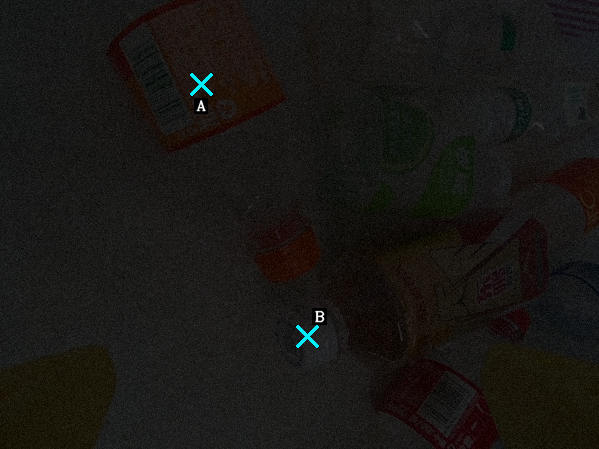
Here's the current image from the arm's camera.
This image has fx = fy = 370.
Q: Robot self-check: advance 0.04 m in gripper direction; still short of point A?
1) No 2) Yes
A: 2)
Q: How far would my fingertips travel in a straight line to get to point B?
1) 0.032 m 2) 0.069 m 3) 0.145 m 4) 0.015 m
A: 2)
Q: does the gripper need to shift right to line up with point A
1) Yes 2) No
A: 2)
